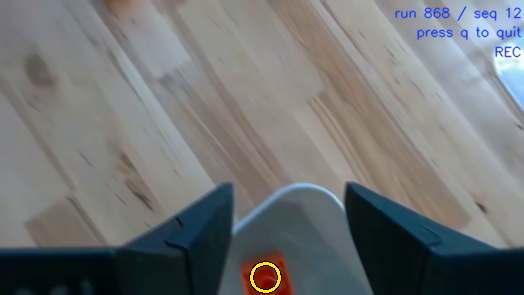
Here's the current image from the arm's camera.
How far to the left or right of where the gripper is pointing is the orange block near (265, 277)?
12 mm left
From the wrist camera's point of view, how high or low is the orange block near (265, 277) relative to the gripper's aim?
100 mm down
